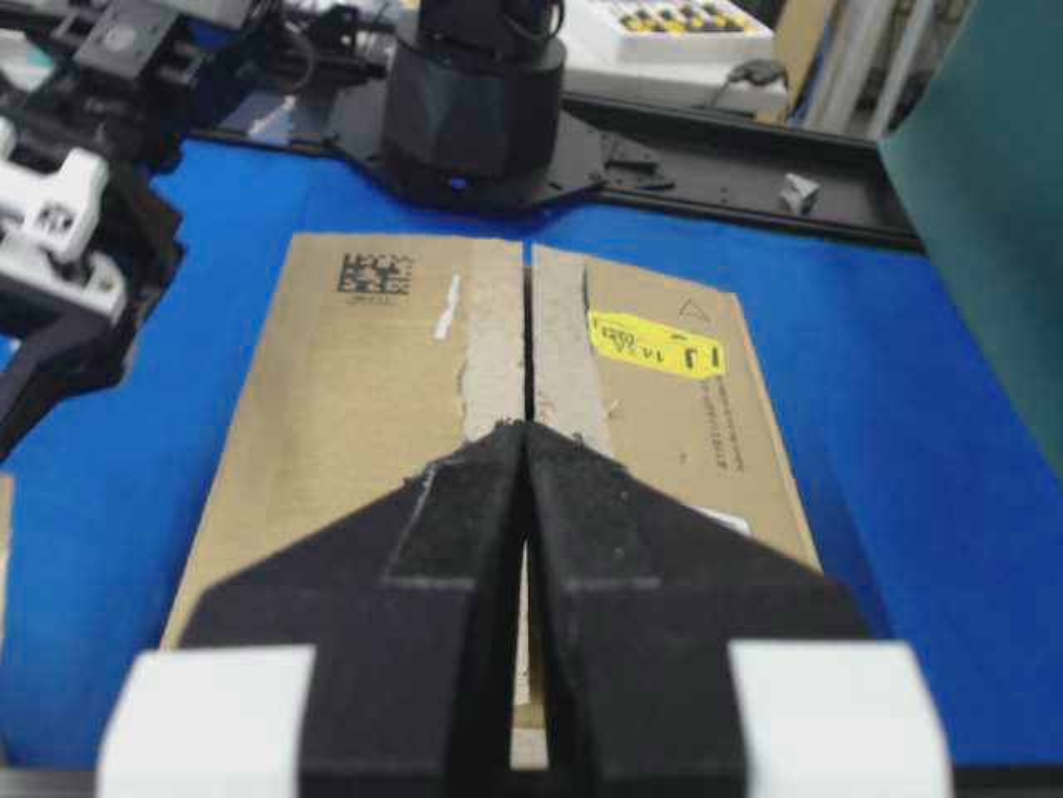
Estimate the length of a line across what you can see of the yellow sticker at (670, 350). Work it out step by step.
Actual size ≈ 6.1 cm
Opposite edges: (589, 327), (725, 366)
Size in the image = √((725 - 589)² + (366 - 327)²) = 141 px
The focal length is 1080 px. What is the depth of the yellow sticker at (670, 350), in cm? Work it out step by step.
Distance from the camera = focal length × actual size / size in the image = 1080 × 6.1 / 141 = 46.7 cm
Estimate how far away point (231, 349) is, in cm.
58.8
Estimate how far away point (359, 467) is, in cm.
37.0
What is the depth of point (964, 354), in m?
0.724
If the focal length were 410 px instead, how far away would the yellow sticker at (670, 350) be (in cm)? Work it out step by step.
Distance from the camera = focal length × actual size / size in the image = 410 × 6.1 / 141 = 17.7 cm
